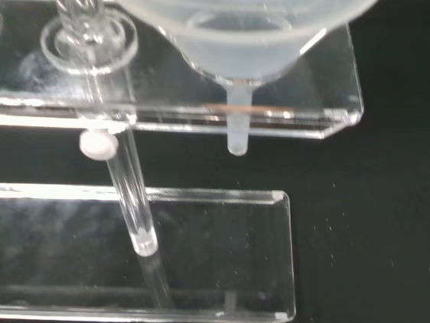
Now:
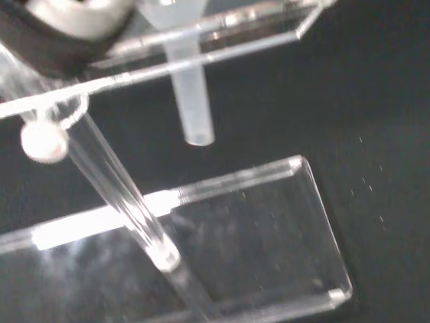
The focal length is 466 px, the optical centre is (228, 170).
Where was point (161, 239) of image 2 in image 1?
[147, 229]
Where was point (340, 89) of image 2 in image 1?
[332, 139]
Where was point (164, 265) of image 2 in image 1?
[140, 250]
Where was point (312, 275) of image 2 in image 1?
[265, 294]
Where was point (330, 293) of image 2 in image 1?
[276, 314]
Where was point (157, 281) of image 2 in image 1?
[130, 261]
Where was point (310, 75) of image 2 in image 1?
hidden
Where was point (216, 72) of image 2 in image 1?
hidden
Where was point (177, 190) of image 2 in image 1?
[168, 187]
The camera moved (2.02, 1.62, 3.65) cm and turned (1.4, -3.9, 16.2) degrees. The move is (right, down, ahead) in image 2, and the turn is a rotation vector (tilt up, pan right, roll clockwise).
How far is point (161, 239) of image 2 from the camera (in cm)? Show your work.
Match in image 1: (147, 229)
Lens distortion: small
With the camera's turn undone = (147, 229) rotated by (-1.4, 3.9, -16.2) degrees = (200, 256)
Shift in x = 200 − 161 = 39 px
Pixels from centre = 200 − 228 = -28 px
Depth = (focal length × move right − pixels from centre × move ahead) ÷ shift = (466 × 2.02 − (-28) × 3.65) ÷ 39 = (941.32 − (-102.2)) ÷ 39 = 1043.52 ÷ 39 = 26.8 cm
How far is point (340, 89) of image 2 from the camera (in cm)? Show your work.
Match in image 1: (332, 139)
Lens distortion: small
With the camera's turn undone = (332, 139) rotated by (-1.4, 3.9, -16.2) degrees = (354, 117)
Shift in y = 117 − 89 = 28 px
Pixels from centre = 117 − 170 = -53 px
Depth = (focal length × move down − pixels from centre × move ahead) ÷ shift = (466 × 1.62 − (-53) × 3.65) ÷ 28 = (754.92 − (-193.45)) ÷ 28 = 948.37 ÷ 28 = 33.9 cm
